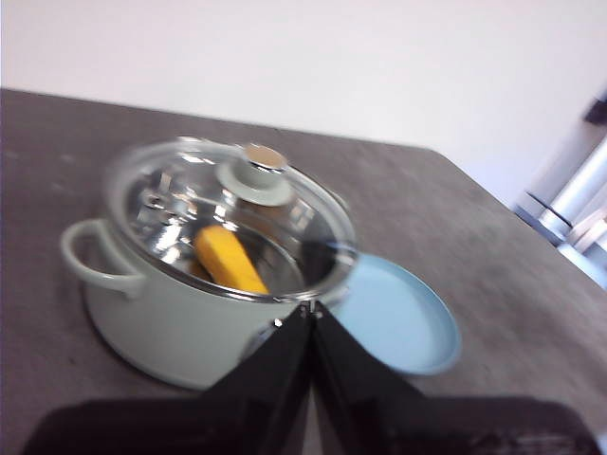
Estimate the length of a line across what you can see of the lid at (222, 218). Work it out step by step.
Real size: about 23.6 cm
Endpoints: (107, 207), (353, 232)
Size in the image = sqrt((353 - 107)^2 + (232 - 207)^2) = 247 px
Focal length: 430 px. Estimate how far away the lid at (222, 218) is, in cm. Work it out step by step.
Distance = focal length * real size / size in the image = 430 * 23.6 / 247 = 41.1 cm
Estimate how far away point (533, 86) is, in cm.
129.9
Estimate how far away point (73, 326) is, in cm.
40.0
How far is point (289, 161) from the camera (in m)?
0.841
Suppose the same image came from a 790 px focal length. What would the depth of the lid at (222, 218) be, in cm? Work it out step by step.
Distance = focal length * real size / size in the image = 790 * 23.6 / 247 = 75.5 cm
